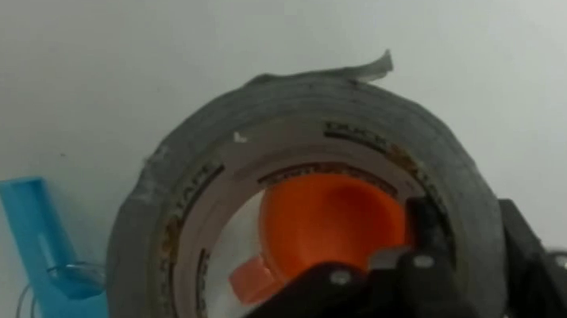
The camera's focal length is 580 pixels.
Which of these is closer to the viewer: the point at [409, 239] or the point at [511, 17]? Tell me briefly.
The point at [409, 239], by the look of it.
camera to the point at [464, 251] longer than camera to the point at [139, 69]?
Nope.
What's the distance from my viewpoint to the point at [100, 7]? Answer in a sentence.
It's about 10 inches away.
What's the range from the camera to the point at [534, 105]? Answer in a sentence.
That's 9 inches.
